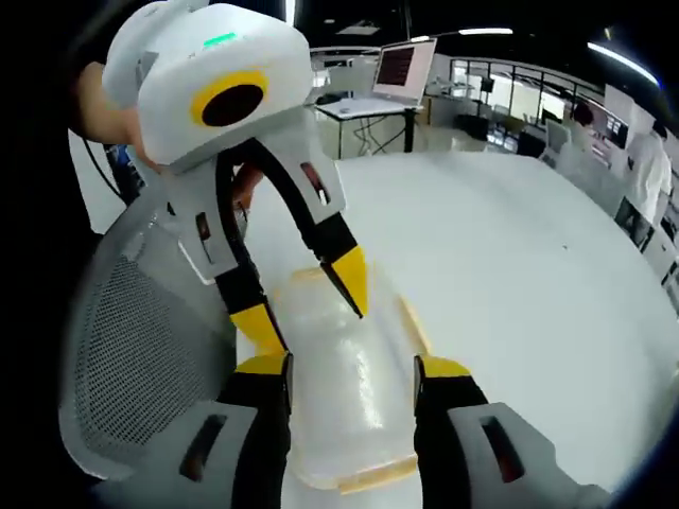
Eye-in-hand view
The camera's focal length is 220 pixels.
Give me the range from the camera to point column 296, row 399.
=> Roughly 184 millimeters.
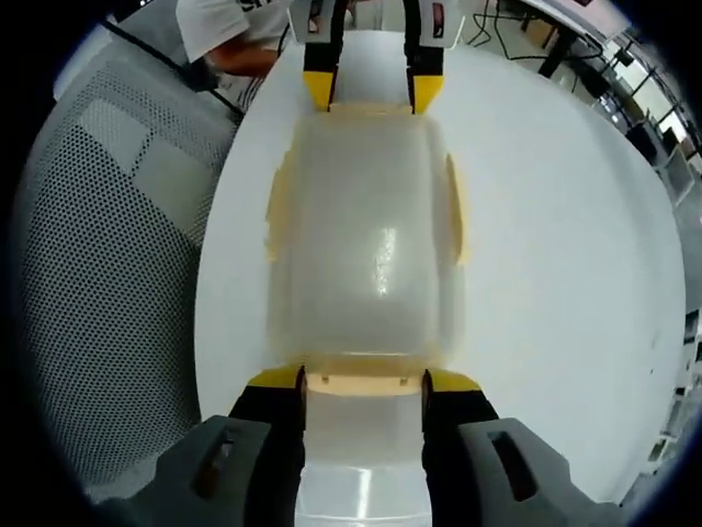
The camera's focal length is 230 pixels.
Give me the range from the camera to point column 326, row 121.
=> Roughly 155 millimeters.
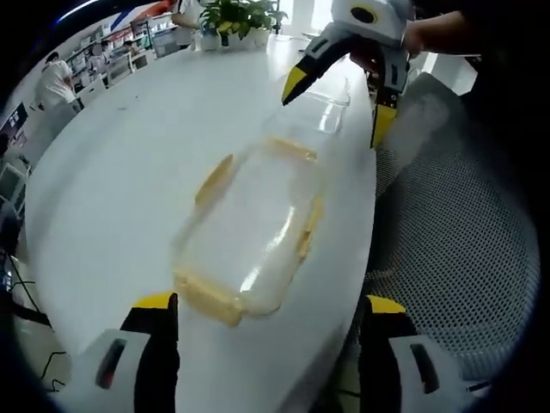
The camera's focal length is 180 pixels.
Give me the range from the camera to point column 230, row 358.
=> Roughly 111 millimeters.
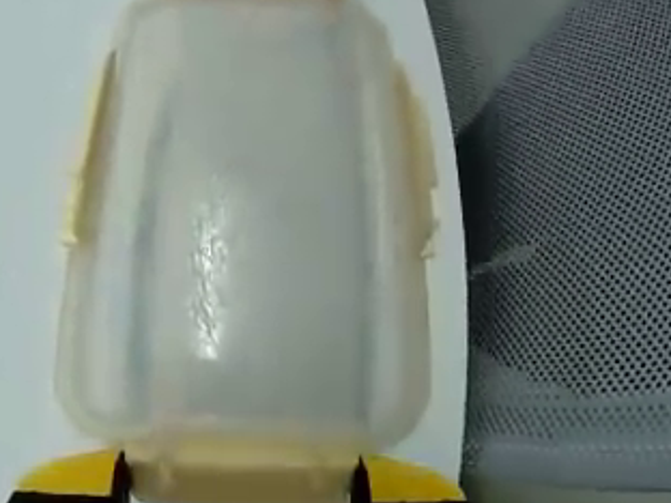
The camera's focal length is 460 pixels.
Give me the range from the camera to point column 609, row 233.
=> Roughly 191 millimeters.
